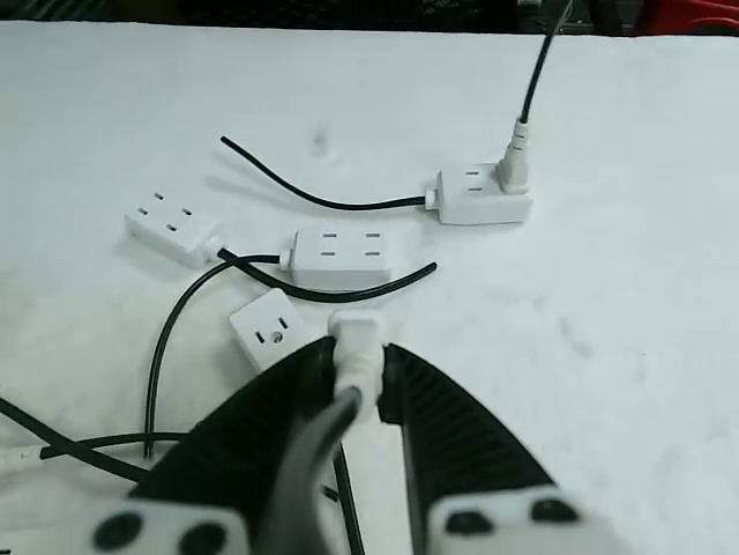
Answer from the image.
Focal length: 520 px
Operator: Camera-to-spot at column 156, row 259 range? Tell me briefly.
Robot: I'd say 288 millimeters.
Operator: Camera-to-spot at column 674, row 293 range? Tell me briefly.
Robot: I'd say 252 millimeters.
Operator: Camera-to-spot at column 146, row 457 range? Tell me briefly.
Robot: I'd say 227 millimeters.
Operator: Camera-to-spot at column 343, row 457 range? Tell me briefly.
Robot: I'd say 218 millimeters.
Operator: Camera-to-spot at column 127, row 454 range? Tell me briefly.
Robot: I'd say 229 millimeters.
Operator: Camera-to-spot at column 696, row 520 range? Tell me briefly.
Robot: I'd say 197 millimeters.
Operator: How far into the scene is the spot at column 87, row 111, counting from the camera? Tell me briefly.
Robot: Close to 371 millimeters.
